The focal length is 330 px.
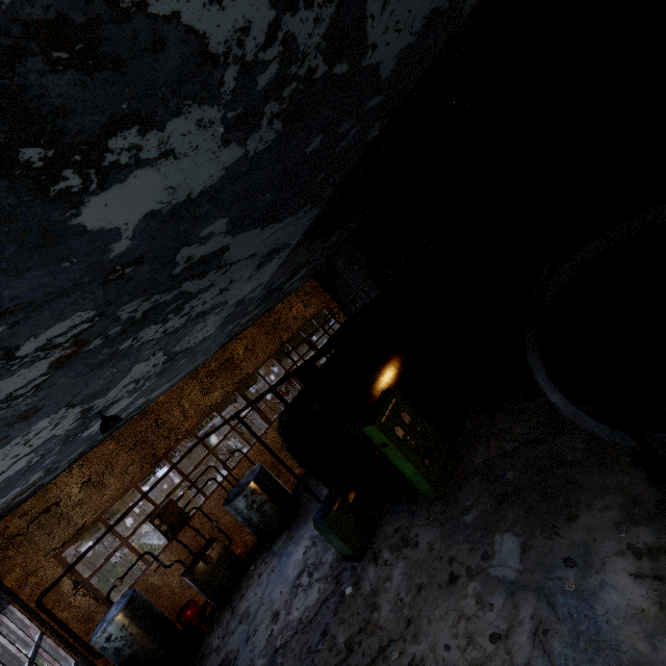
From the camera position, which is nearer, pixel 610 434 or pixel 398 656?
pixel 610 434

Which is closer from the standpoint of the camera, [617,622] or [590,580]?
[617,622]

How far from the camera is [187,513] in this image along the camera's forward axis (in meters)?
12.3

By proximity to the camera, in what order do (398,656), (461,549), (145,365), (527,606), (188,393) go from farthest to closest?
(188,393) → (145,365) → (461,549) → (398,656) → (527,606)

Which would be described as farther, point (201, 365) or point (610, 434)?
point (201, 365)

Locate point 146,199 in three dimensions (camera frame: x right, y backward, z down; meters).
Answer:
(-1.67, -2.98, -1.20)

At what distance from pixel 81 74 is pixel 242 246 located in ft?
14.0

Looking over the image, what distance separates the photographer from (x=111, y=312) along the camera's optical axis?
427 cm

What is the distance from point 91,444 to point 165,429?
2.78 m

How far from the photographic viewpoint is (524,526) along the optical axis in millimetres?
5746

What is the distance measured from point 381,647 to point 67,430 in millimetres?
7585

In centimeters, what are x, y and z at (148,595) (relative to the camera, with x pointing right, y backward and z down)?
(-607, -1094, 863)

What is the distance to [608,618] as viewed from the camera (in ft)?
13.3

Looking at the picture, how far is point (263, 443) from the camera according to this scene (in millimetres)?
9773

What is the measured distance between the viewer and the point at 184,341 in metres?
8.80

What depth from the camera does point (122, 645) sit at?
30.2 feet

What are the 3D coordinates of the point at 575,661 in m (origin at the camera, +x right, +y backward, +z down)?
(2.90, -3.97, 3.91)

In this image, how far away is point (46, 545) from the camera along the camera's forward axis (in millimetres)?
10164

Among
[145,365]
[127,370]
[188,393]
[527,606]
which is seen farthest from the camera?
[188,393]

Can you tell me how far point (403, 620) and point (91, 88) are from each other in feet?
26.9

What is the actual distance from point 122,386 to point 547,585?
8.82m

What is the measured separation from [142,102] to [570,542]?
7291mm

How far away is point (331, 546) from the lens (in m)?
9.38
